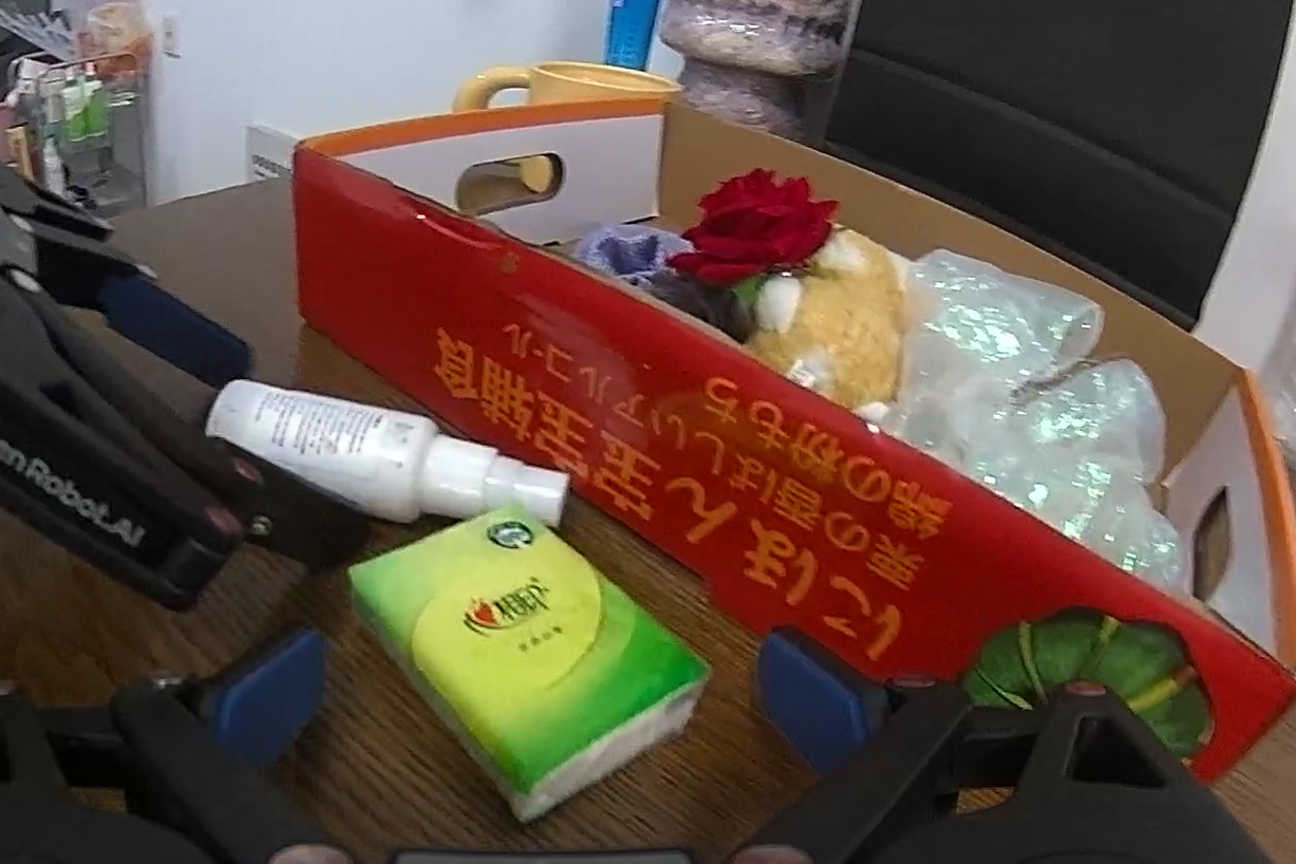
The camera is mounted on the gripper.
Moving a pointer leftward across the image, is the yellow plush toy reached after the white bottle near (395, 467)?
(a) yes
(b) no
(b)

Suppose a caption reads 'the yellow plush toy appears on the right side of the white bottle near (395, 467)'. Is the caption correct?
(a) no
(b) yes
(b)

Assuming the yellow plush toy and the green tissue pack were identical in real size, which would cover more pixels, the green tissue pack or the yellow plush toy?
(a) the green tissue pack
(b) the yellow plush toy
(a)

